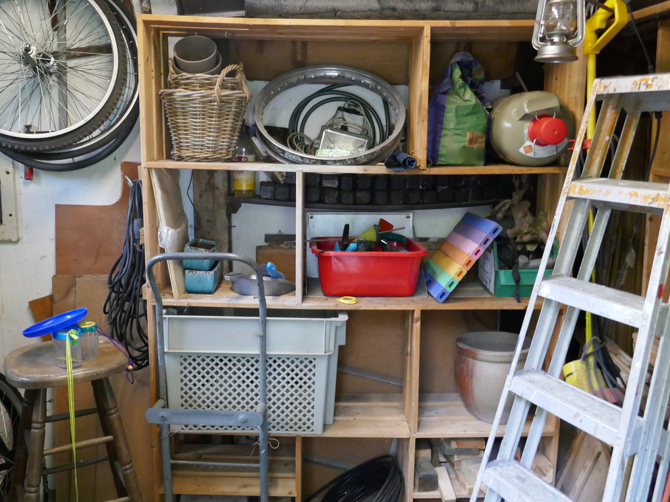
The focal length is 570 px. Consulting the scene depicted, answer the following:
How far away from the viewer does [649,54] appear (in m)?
2.06

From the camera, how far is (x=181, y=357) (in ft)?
6.84

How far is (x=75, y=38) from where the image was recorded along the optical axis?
231cm

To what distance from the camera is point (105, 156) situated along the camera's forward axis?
7.63ft

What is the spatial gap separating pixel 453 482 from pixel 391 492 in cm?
25

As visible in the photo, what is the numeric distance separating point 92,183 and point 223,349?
0.96m

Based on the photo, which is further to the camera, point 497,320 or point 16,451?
point 497,320

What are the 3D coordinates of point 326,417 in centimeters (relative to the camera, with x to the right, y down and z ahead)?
(-3, 65, 222)

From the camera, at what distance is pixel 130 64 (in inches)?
89.3

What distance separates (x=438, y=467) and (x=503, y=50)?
1695 millimetres

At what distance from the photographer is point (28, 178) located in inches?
93.4

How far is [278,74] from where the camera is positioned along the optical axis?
2343 millimetres

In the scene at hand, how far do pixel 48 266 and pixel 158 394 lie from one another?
0.79 m

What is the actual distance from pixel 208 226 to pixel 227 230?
0.27 feet

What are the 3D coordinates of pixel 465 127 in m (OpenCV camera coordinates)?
(0.47, -0.45, 2.05)

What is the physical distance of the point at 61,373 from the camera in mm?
1731

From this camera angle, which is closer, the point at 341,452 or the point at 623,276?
the point at 623,276

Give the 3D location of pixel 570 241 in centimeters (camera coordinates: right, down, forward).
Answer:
(63, -3, 152)

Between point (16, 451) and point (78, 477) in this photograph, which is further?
point (78, 477)

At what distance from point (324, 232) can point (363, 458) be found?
105 cm

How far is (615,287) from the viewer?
2086 millimetres
